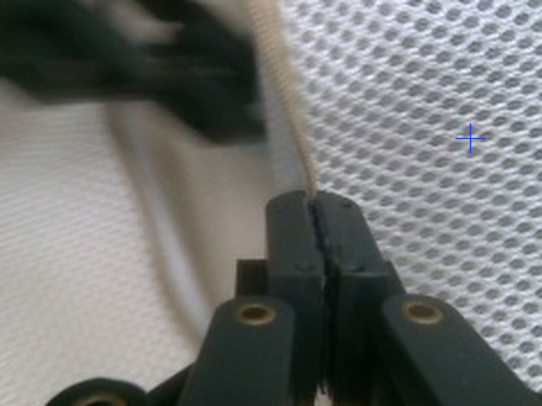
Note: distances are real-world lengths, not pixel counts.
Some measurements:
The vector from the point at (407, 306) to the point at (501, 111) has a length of 9 centimeters.
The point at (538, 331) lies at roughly 13 centimeters from the camera.
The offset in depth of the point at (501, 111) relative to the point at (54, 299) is -3 centimeters.
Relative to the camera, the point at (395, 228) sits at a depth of 14 centimeters.
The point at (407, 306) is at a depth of 7 centimeters.
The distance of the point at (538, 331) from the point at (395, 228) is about 4 centimeters.
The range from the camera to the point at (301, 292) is 8 centimeters.
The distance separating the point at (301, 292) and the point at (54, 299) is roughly 12 centimeters.
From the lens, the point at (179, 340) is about 17 centimeters away.
